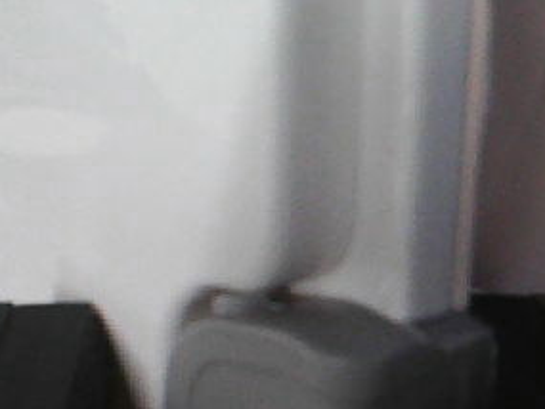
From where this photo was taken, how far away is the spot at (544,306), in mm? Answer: 103 mm
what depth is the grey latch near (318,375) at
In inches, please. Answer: 3.2 in
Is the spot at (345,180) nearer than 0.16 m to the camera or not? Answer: yep
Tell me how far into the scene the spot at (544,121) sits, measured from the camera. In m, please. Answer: 0.106 m
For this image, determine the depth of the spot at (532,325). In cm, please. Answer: 10.1 cm
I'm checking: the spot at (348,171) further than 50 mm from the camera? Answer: yep
